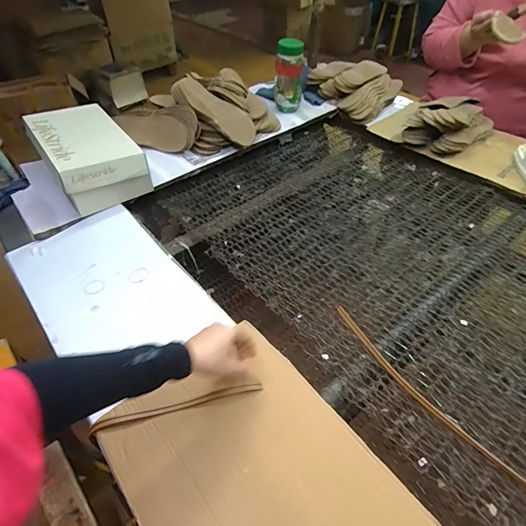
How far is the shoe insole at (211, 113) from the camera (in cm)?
101.5
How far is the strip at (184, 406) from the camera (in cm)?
53.9
